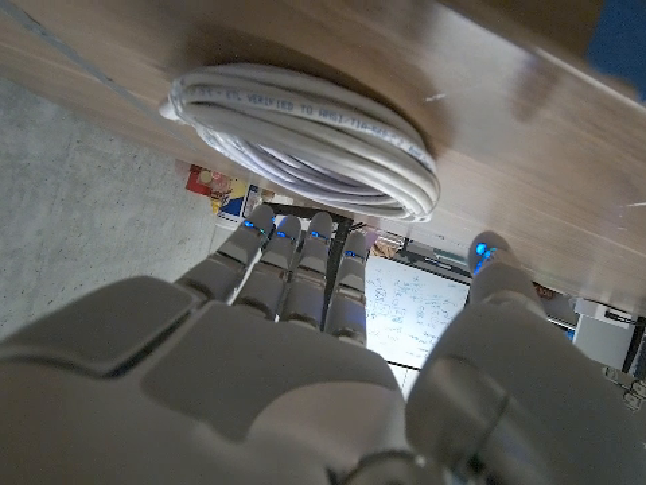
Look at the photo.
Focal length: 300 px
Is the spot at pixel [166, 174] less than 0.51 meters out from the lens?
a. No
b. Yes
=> a
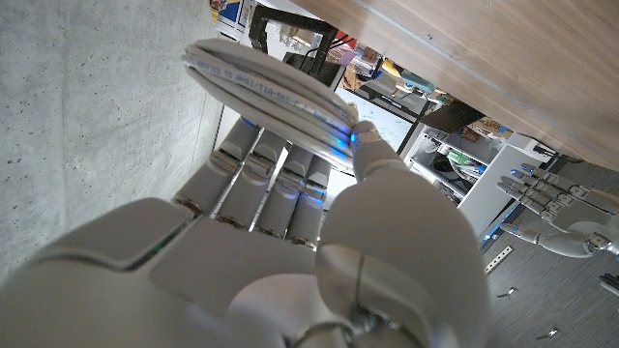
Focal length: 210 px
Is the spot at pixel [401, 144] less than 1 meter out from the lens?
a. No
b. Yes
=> a
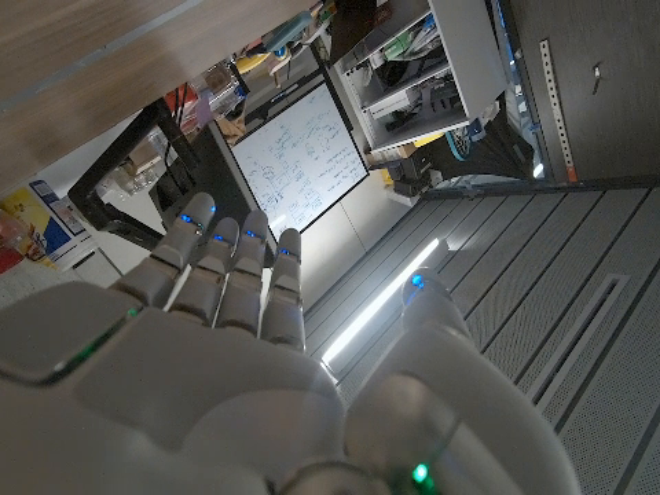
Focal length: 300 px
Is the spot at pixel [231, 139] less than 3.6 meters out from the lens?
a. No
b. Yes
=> b
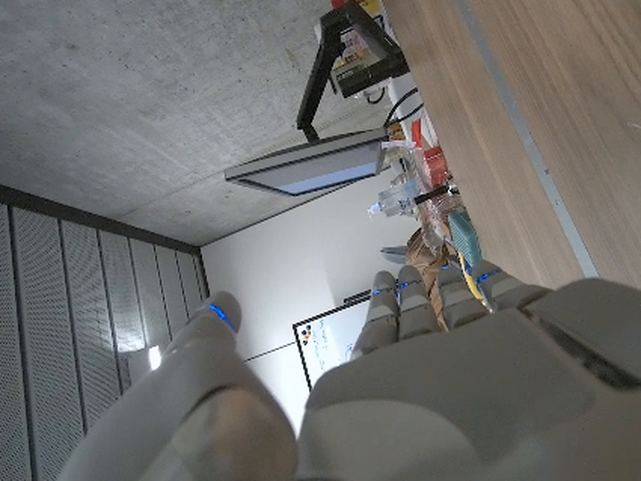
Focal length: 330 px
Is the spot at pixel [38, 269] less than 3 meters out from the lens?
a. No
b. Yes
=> b
